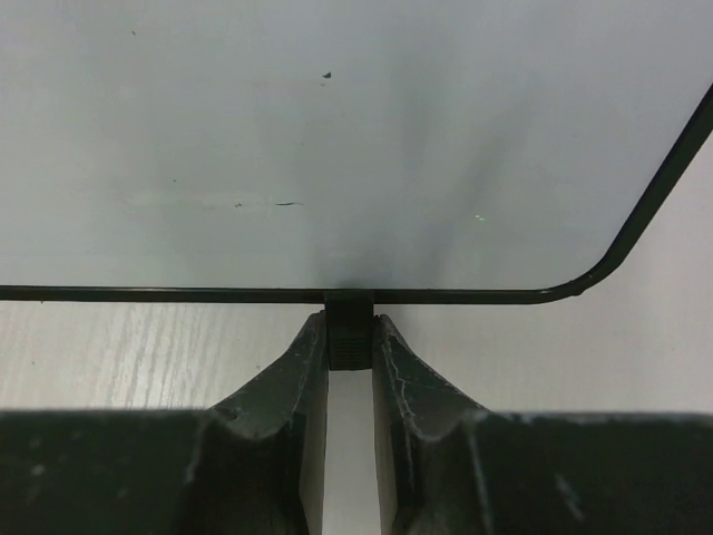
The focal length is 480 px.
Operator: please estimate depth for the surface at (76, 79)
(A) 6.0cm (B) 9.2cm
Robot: B
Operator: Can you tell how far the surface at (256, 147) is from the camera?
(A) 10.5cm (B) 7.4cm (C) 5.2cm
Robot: A
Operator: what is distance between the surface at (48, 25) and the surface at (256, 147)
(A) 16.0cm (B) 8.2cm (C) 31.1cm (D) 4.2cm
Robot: D
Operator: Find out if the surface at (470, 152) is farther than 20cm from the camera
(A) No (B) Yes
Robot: A
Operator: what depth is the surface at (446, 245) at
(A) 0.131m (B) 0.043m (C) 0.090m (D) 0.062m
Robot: A
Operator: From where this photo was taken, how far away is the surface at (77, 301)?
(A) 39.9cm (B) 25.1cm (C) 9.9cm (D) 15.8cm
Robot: D
